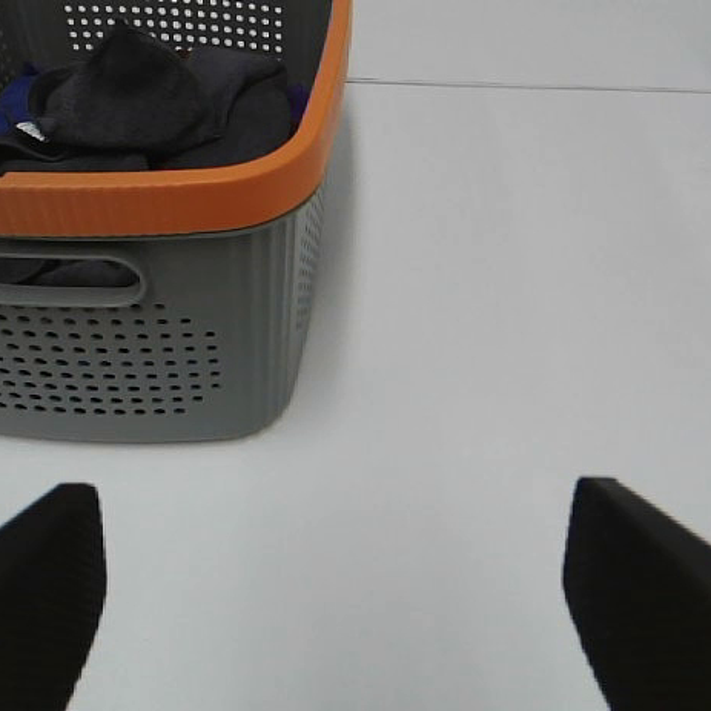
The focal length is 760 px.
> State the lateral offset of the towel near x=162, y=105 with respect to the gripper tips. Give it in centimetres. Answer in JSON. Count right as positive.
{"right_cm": -9.5}
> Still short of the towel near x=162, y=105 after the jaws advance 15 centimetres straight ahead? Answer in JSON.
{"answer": true}
